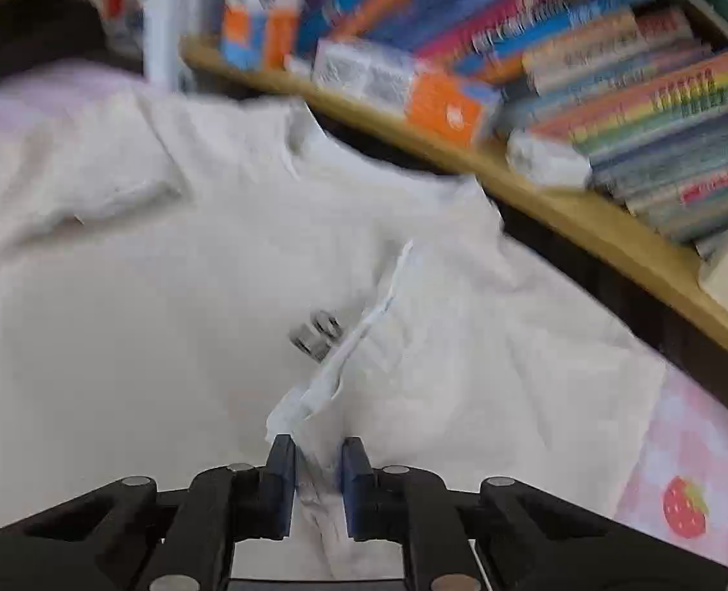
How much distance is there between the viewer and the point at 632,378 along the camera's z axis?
0.241 m

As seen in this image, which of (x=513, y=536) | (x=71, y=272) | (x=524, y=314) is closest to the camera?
(x=513, y=536)

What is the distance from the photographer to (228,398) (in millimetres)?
189

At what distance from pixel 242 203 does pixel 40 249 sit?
128 millimetres

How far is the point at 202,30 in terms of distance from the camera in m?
0.451

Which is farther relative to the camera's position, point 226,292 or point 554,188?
point 554,188

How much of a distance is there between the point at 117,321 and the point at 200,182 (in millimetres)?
130

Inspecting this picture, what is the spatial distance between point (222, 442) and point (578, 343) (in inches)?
7.91

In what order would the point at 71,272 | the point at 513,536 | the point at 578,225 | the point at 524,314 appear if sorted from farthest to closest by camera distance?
the point at 578,225 → the point at 524,314 → the point at 71,272 → the point at 513,536

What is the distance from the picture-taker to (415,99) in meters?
0.346

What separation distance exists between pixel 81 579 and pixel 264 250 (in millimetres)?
224

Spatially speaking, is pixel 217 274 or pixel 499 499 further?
pixel 217 274

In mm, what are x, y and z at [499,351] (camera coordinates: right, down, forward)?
(71, 28, 241)

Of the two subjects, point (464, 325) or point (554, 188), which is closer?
point (464, 325)

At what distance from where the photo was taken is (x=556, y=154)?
0.321 metres

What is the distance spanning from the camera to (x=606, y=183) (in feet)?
1.118

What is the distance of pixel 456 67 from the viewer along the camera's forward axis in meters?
0.365

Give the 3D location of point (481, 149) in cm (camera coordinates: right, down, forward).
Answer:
(9.1, -11.3, 34.9)

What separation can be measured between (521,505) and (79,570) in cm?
7.3

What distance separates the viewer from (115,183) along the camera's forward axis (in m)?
0.265

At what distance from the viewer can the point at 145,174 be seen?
277 millimetres

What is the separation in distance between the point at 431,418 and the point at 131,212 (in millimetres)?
210

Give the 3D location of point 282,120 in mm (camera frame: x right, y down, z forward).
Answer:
(-60, -135, 348)
